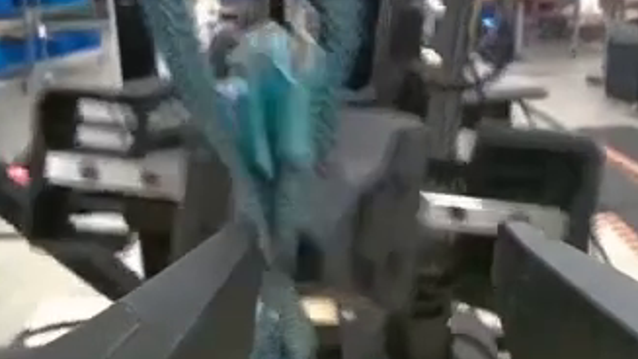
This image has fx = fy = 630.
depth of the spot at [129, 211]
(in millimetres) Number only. 222
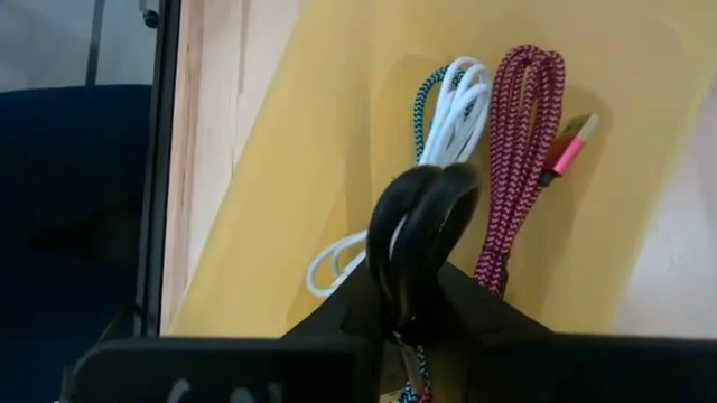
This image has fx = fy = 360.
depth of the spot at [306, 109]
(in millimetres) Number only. 191
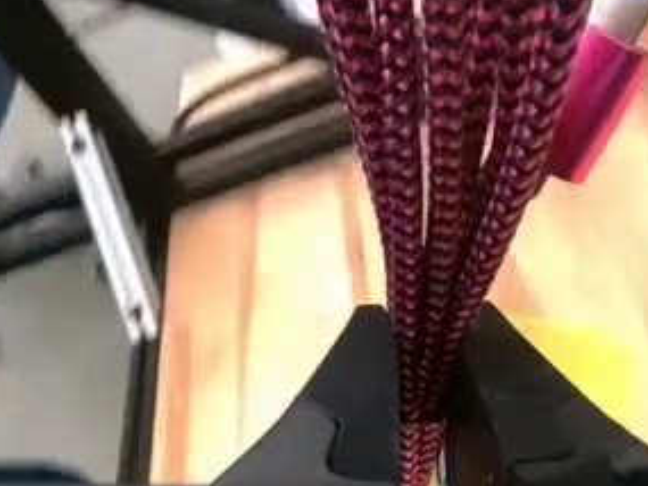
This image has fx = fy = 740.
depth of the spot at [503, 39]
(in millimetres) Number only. 75
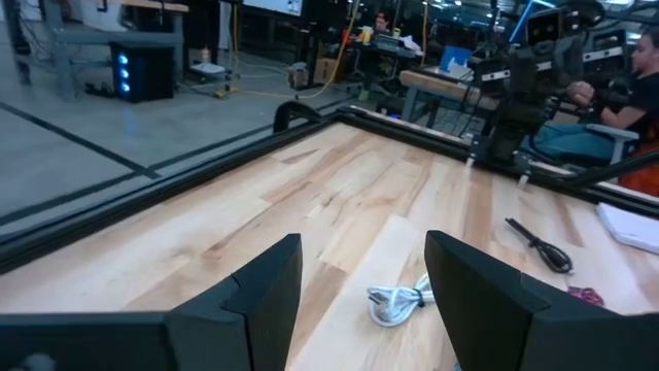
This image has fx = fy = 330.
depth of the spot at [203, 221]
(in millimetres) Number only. 365
